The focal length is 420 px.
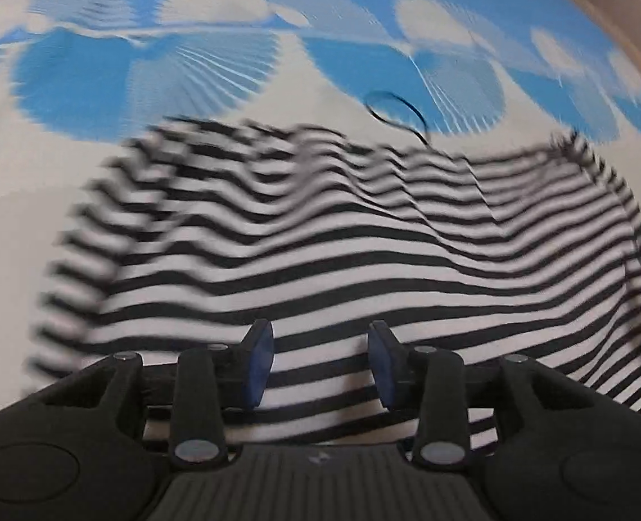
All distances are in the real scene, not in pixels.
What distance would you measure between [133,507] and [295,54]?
15.20 inches

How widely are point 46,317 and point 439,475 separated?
21.7 cm

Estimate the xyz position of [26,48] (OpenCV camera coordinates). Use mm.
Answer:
(-276, -190, 277)

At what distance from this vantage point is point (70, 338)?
7.41 inches

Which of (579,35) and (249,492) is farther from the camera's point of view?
(579,35)

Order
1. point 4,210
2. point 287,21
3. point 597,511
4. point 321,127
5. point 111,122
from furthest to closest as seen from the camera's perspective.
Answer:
point 287,21 > point 321,127 > point 111,122 > point 4,210 > point 597,511

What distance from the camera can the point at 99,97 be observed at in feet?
0.90

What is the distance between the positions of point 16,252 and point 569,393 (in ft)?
0.89

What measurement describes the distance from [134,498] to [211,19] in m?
0.42

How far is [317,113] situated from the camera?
0.33 meters

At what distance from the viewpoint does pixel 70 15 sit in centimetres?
31.3

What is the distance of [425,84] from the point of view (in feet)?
1.28

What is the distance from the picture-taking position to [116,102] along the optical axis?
0.28m

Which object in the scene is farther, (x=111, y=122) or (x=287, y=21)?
(x=287, y=21)

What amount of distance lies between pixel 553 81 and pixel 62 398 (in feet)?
2.13

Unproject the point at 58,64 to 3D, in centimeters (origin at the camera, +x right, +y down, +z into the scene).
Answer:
(-22.8, -16.3, 27.8)

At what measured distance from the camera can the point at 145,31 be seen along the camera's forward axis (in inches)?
12.77

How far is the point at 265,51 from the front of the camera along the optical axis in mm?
349

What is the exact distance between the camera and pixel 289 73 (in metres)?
0.34

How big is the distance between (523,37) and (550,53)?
0.06 meters

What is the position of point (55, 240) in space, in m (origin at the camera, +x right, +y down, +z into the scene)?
(-0.160, -0.009, 0.214)

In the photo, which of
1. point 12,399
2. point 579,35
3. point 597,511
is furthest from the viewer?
point 579,35

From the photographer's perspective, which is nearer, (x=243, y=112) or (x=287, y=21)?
(x=243, y=112)
